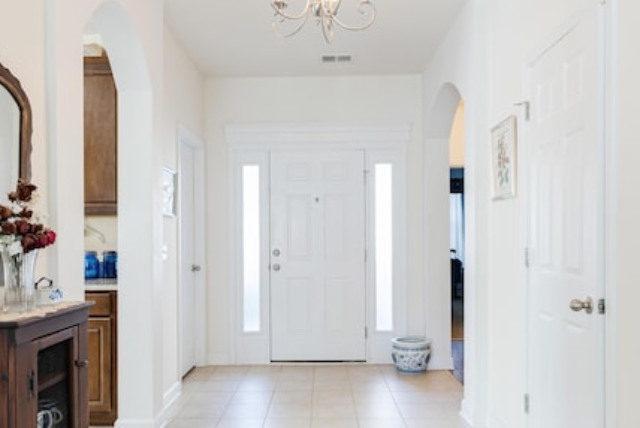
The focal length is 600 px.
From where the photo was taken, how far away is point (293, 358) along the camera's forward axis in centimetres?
596

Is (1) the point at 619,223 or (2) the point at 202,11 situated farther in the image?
(2) the point at 202,11

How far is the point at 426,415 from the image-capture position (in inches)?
166

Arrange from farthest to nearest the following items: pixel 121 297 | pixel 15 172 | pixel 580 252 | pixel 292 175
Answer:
pixel 292 175 → pixel 121 297 → pixel 580 252 → pixel 15 172

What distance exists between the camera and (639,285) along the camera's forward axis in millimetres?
2029

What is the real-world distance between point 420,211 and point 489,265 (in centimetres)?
209

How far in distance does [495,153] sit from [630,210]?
1.62m

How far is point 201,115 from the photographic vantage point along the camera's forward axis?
570cm

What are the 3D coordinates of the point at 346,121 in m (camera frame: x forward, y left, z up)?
(5.90, -0.26, 0.91)

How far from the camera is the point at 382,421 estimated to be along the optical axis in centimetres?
408

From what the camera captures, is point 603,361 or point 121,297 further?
point 121,297

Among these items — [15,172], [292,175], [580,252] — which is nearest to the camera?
[15,172]

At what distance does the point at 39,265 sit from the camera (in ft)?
7.50

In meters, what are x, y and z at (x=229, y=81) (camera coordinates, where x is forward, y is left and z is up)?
(5.90, 0.90, 1.31)

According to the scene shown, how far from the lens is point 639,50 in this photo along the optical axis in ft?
6.57

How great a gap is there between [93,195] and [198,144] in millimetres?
1568

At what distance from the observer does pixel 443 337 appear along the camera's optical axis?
18.7 ft

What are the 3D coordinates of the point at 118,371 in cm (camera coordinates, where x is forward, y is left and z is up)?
(369, 124, -97)

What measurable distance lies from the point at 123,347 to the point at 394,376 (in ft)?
8.53

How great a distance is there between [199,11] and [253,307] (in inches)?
117

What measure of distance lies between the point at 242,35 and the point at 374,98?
1733 mm

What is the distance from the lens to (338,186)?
5946mm

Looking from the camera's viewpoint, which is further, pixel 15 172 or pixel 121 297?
pixel 121 297
